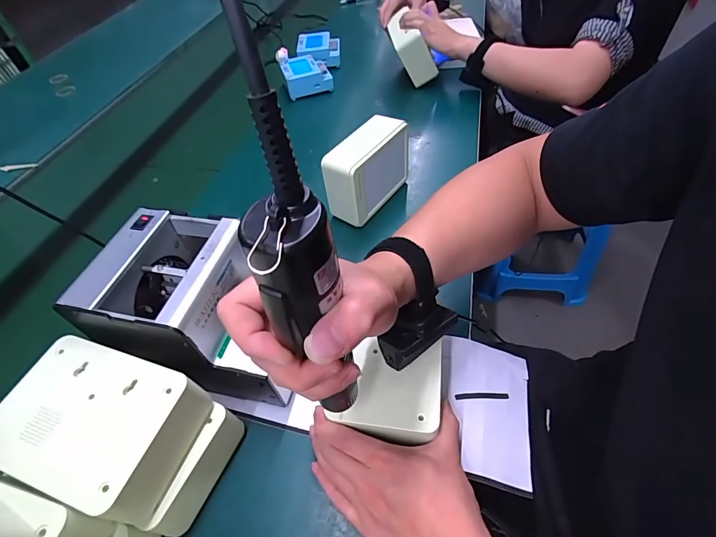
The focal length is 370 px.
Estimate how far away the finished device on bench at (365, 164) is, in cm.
55.2
